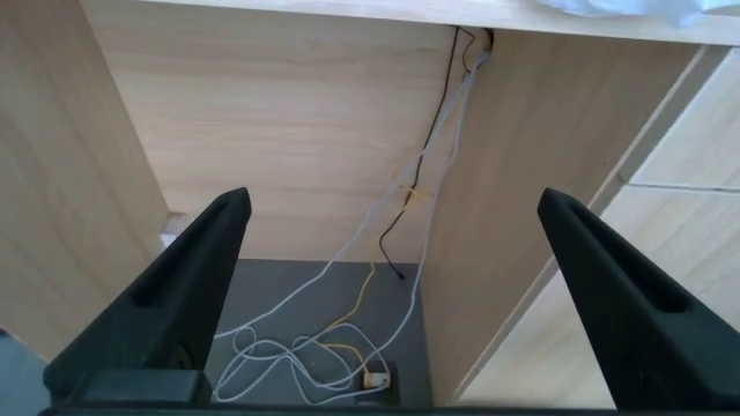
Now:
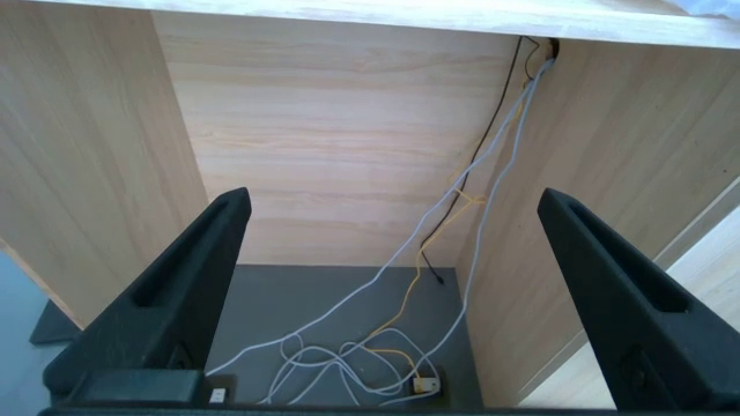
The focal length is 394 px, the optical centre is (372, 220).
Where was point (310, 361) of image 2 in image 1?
[261, 354]
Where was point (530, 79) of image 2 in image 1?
[467, 71]
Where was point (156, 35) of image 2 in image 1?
[88, 24]
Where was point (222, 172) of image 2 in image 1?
[172, 164]
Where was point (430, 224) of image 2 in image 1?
[387, 219]
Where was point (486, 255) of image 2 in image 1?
[438, 251]
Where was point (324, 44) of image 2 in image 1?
[259, 35]
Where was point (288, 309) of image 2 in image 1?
[244, 302]
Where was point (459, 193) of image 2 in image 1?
[408, 188]
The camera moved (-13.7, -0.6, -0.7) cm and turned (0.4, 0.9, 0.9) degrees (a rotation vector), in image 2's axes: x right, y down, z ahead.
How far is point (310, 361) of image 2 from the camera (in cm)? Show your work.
In image 1: (261, 354)
Lens distortion: small
Corrected for the turn = (261, 354) rotated by (-0.4, -0.9, -0.9) degrees = (256, 359)
Shift in x = 256 - 310 = -54 px
Pixels from centre = 256 - 372 = -116 px
Depth = (focal length × move right - pixels from centre × move ahead) / shift = (394 × (-13.7) - (-116) × (-0.7)) / (-54) = (-5397.8 - 81.2) / (-54) = -5479 / (-54) = 101.5 cm
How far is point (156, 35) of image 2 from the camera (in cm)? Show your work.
In image 1: (88, 24)
Lens distortion: small
Corrected for the turn = (88, 24) rotated by (-0.4, -0.9, -0.9) degrees = (76, 30)
Shift in x = 76 - 156 = -80 px
Pixels from centre = 76 - 372 = -296 px
Depth = (focal length × move right - pixels from centre × move ahead) / shift = (394 × (-13.7) - (-296) × (-0.7)) / (-80) = (-5397.8 - 207.2) / (-80) = -5605 / (-80) = 70.1 cm
